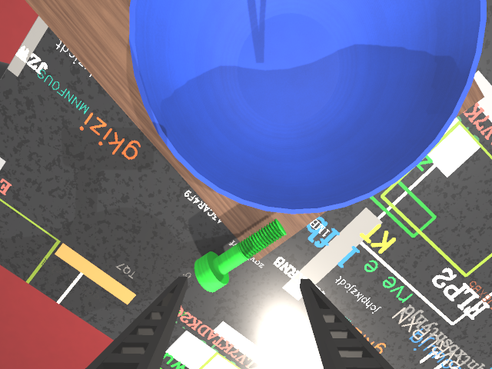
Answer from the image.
Which vertical adjustment, up or down in the camera picture, aims the jaws straight at pixel x=357, y=161?
Answer:
up
how about the bowl @ x=304, y=91, up or down from the gripper's centerline in the gripper cam?
Answer:
up
How much reach is still needed along the approach axis to get level with the bowl @ x=304, y=91? Answer in cm. Round it.
Answer:
8
For pixel x=357, y=161, what's the left/right correction for the gripper? Answer in cm. Round it. Positive means right.
Answer:
8
Along the hand's own axes, what displacement gets it to pixel x=451, y=312? Answer in cm. Round it. Count right and down and forward as positive.
Answer:
(20, 9, 9)
How deep is pixel x=162, y=44 relative to the fingertips, in the gripper's pointing direction? Answer in cm. Round it.
Answer:
5
Gripper needs to face pixel x=162, y=44. What's the shift across and up/down? Answer in cm. Round it. Use signs: + is right and down.
Answer:
(-5, -13)
The bowl @ x=304, y=91 sideways from the fingers: how far? Answer in cm. Round it. Use signs: + is right.
Answer:
5
